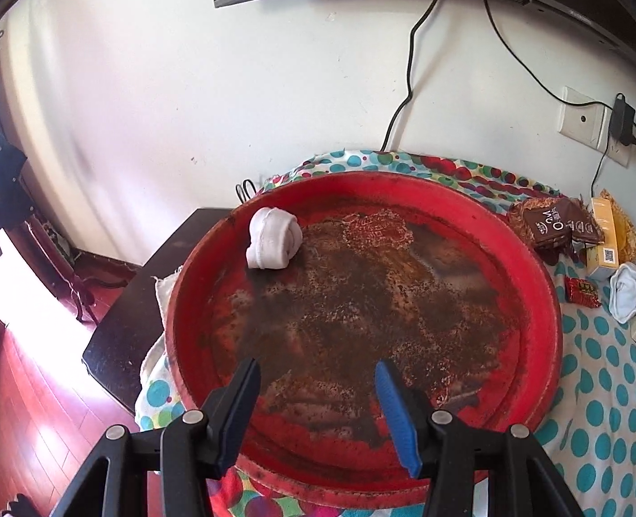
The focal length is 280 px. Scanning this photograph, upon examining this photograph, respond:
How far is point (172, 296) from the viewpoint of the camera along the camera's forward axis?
7.93 inches

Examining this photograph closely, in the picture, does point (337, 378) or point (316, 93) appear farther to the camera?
point (316, 93)

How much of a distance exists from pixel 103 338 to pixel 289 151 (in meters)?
0.52

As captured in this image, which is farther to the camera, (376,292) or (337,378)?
(376,292)

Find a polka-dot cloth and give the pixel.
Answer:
(605, 375)

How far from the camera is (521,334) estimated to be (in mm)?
182

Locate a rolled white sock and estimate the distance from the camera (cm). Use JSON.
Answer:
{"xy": [273, 244], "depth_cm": 23.6}

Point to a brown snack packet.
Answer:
[555, 224]

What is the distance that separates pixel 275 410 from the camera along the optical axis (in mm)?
165

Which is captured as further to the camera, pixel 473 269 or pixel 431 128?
pixel 431 128

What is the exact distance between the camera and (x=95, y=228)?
1080mm

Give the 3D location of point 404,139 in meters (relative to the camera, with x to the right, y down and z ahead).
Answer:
(0.142, -0.202, 0.415)

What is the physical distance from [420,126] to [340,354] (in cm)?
37.8

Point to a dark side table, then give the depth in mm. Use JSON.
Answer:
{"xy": [142, 303], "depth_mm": 458}

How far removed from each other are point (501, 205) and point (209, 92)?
1.828 feet

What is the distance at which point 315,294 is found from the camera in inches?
9.40

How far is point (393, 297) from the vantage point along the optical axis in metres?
0.23

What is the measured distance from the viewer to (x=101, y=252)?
4.125 feet

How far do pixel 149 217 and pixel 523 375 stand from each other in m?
1.03

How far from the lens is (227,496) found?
0.12 m

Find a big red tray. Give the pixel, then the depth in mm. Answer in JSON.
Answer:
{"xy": [542, 289], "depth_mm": 176}

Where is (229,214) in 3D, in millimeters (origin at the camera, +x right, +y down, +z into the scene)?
(-93, -47, 279)
